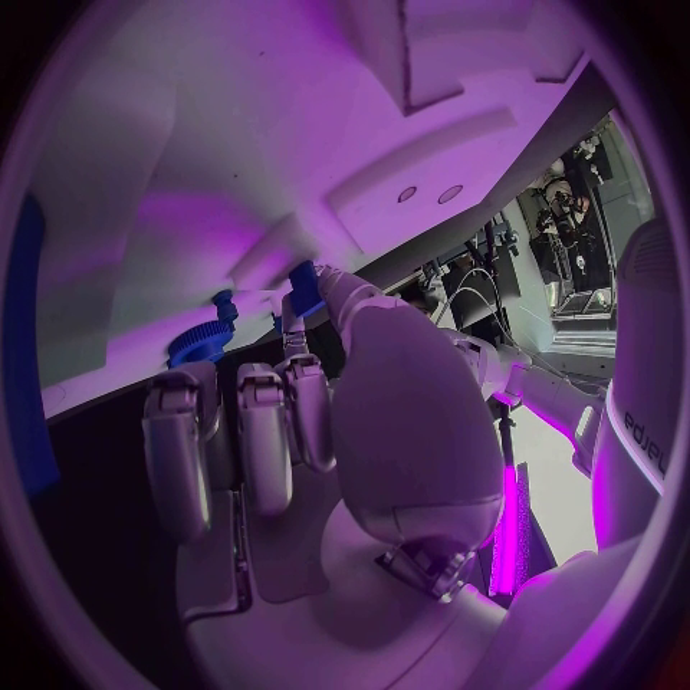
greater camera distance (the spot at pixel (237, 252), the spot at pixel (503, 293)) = spot at pixel (503, 293)
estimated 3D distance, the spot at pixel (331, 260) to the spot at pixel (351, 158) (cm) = 8
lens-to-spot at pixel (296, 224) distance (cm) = 9
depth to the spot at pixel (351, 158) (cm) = 7
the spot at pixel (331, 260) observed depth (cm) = 15
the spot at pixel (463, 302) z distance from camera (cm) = 124
